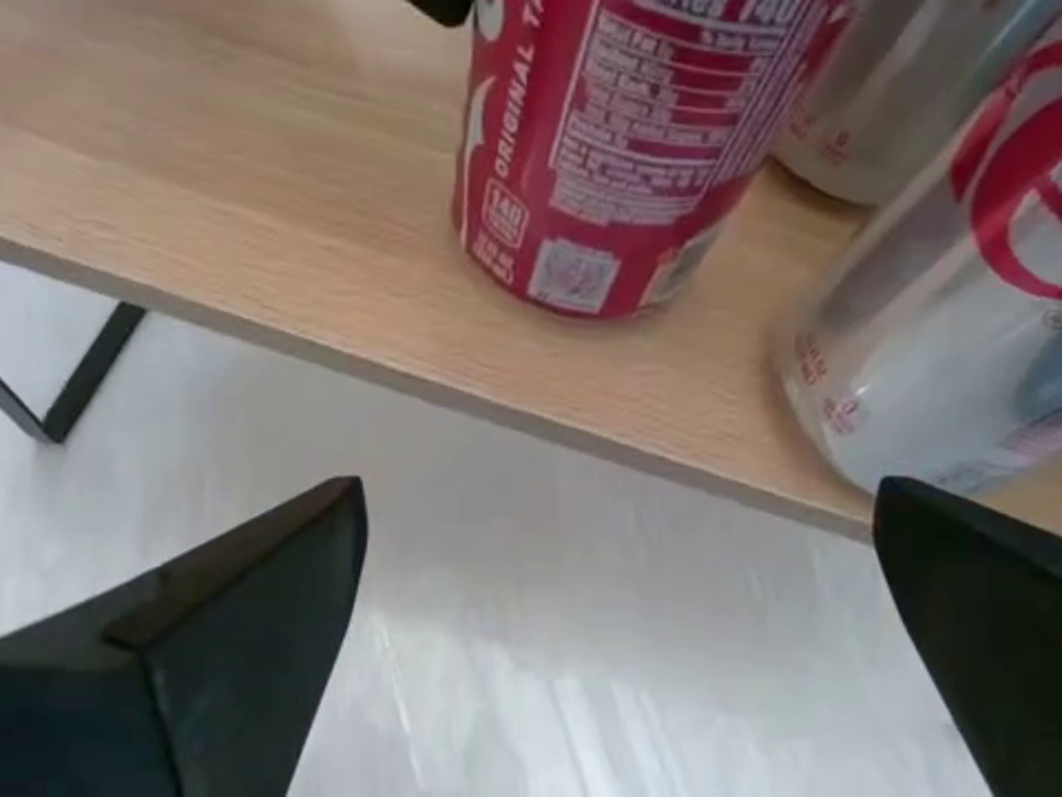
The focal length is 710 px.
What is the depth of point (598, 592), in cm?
30.0
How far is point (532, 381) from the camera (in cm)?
16.9
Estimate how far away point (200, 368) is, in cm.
30.6
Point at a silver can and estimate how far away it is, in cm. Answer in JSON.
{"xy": [1040, 308], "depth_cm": 11.6}
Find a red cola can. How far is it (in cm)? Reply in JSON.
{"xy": [633, 91], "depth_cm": 11.5}
